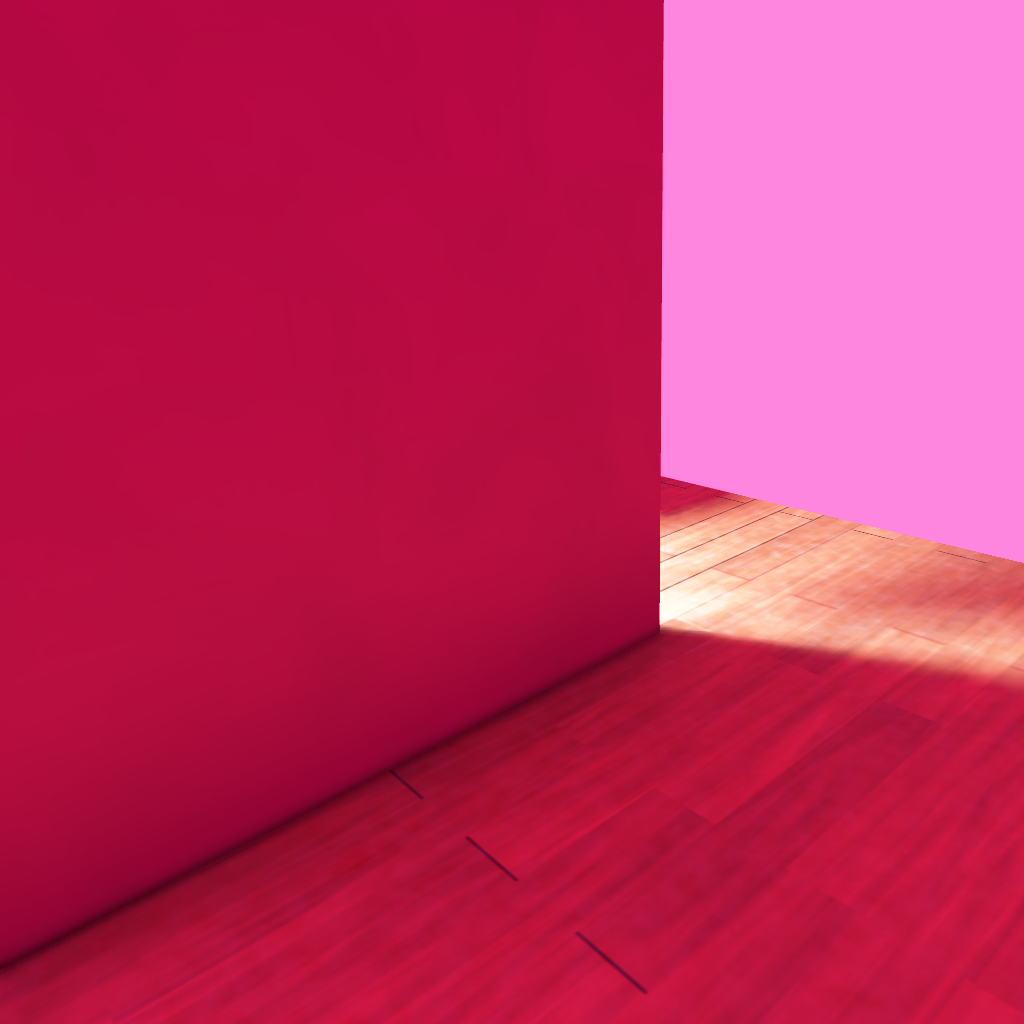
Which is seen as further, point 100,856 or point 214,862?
point 214,862

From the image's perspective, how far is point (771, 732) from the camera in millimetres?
1543

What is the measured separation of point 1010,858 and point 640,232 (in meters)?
1.256

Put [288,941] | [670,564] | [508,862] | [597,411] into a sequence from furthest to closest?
[670,564] → [597,411] → [508,862] → [288,941]

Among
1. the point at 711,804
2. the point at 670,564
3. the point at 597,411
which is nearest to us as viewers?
the point at 711,804

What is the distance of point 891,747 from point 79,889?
4.500ft

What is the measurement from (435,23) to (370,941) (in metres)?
1.361

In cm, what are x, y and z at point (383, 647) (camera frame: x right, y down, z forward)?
(-22.8, 24.1, 142.6)

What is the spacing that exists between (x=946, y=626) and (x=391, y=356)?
1.457 m

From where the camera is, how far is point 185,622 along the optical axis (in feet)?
3.884

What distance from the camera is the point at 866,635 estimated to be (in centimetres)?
187.8

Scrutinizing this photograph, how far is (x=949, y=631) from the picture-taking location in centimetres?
187.5

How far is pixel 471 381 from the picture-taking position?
1421 millimetres

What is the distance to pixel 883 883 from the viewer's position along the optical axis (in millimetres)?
1181

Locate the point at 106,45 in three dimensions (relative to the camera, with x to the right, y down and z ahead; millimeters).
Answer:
(-487, -561, 964)

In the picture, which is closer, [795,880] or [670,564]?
[795,880]

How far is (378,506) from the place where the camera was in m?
1.354

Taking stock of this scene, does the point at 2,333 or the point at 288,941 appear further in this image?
the point at 288,941

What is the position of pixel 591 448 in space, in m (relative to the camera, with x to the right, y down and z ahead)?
(0.164, -0.131, 1.655)

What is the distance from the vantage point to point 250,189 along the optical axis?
1.108 metres

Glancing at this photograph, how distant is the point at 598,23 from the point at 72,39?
34.84 inches

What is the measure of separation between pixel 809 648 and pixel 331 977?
123.4 centimetres

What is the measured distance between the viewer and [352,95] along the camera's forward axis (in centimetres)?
117.0
